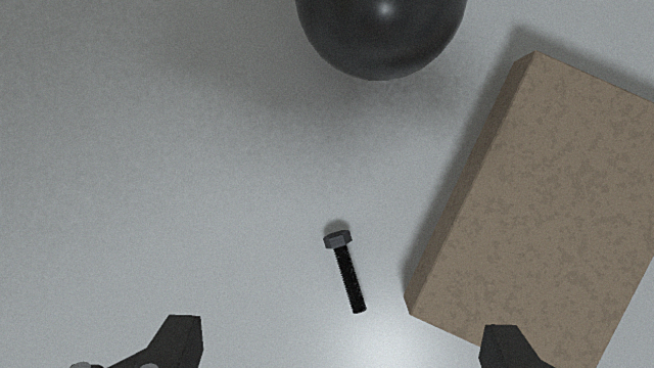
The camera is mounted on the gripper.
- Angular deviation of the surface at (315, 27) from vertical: 27°
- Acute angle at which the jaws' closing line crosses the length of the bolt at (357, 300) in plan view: 71°
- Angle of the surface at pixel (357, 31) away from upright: 51°
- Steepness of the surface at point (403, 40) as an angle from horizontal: 48°
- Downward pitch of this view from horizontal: 85°
